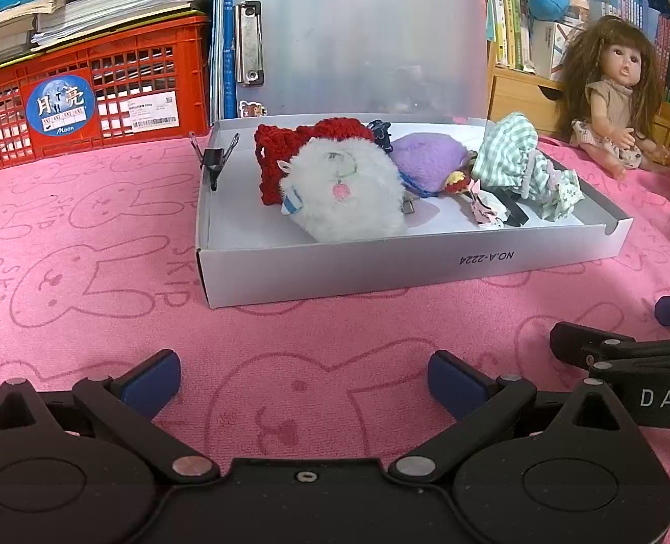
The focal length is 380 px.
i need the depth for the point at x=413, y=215 approximately 256 millimeters
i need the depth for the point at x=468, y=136 approximately 388 millimeters
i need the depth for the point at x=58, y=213 approximately 253 millimeters
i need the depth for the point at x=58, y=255 approximately 208 millimeters
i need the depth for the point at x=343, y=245 approximately 172 millimeters
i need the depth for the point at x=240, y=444 approximately 128 millimeters
